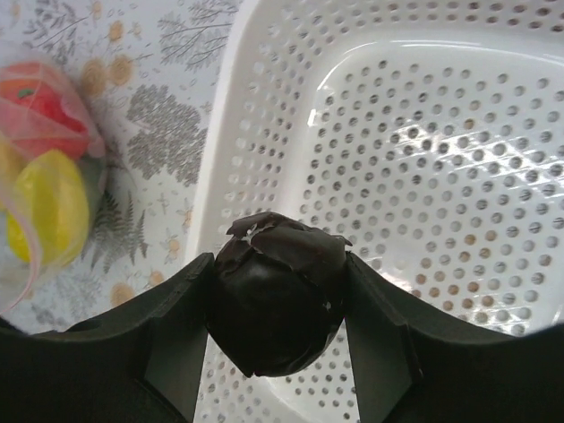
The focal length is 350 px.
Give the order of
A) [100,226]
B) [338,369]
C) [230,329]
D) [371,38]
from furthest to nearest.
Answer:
1. [100,226]
2. [338,369]
3. [371,38]
4. [230,329]

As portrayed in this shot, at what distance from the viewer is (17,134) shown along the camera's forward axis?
0.266m

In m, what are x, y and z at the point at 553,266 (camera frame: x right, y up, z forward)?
(0.165, -0.033, 0.210)

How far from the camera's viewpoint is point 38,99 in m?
0.284

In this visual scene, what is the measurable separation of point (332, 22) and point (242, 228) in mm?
168

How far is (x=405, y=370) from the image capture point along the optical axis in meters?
0.069

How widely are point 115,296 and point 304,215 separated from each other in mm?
241

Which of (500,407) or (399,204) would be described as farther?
(399,204)

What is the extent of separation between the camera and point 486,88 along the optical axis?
21.8cm

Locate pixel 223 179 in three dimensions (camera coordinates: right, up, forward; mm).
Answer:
(-37, 20, 220)

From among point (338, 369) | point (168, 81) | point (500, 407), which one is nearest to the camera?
point (500, 407)

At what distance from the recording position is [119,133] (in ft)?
1.173

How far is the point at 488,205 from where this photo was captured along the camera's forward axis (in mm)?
222

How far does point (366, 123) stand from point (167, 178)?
0.630ft

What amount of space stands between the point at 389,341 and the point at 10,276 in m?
0.537

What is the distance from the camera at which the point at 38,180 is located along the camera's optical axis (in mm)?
269

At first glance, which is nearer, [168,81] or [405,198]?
[405,198]

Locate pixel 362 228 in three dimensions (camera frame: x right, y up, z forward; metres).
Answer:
(0.059, -0.013, 0.257)

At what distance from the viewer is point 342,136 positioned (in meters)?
0.257

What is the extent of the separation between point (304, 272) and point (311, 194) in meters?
0.166

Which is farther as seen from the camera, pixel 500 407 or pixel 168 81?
pixel 168 81

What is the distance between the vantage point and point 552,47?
20.0 cm

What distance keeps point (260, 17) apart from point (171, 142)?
16.9cm
